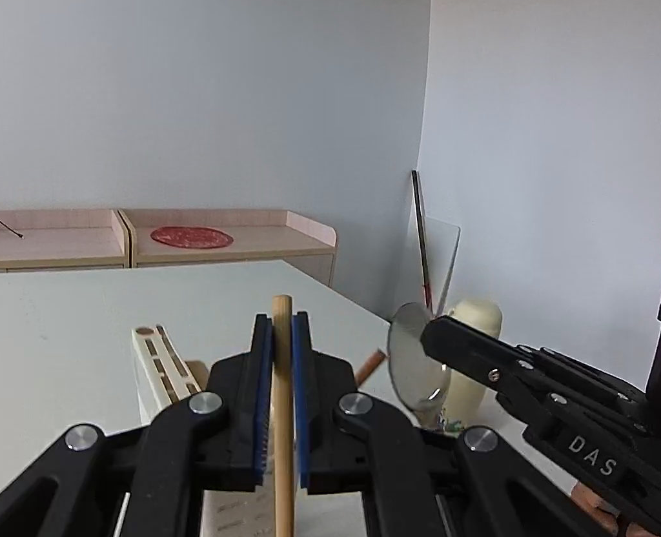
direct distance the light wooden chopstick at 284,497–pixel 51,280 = 95.7 centimeters.
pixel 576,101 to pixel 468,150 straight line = 68.7 centimeters.
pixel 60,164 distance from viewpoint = 124.3 centimeters.
